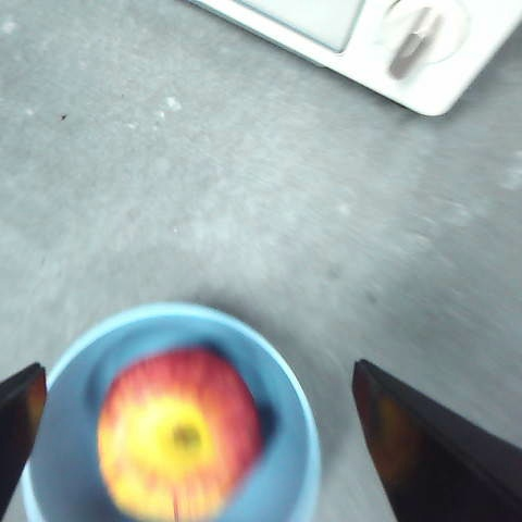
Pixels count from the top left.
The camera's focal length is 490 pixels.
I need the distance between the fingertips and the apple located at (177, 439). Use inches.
3.3 inches
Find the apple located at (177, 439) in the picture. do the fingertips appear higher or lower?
higher
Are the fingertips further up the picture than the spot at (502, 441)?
yes
